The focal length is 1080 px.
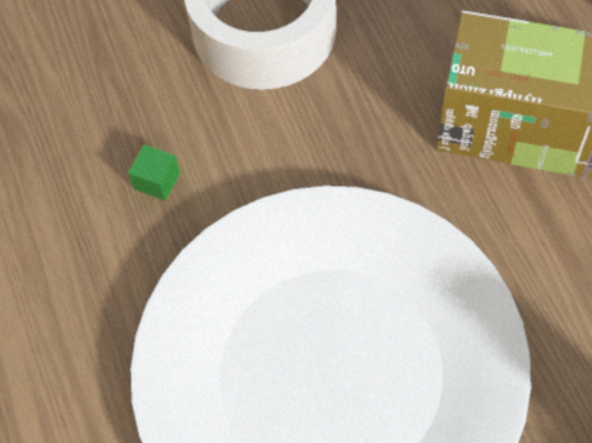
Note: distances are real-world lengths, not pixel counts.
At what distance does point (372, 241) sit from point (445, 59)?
0.517 ft

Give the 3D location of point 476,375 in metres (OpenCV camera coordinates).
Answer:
(0.108, 0.092, 0.645)

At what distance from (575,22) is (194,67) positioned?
276 millimetres

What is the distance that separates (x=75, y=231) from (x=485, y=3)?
33.4 cm

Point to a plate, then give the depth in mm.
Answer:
(330, 357), 662 mm

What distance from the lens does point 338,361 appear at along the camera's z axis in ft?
2.167

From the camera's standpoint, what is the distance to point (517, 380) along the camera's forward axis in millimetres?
631

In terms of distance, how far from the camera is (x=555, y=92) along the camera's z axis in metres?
0.652

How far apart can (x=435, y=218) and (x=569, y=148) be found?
0.322 feet

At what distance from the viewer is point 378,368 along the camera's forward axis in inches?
25.87

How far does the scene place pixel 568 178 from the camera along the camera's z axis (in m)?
0.713

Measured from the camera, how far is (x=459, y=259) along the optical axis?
67.0 centimetres

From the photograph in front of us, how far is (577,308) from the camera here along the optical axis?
0.672 metres

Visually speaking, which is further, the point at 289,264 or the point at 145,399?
the point at 289,264

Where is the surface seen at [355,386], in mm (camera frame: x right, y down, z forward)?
(36, 100, 653)

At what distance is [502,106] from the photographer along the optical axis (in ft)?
2.166
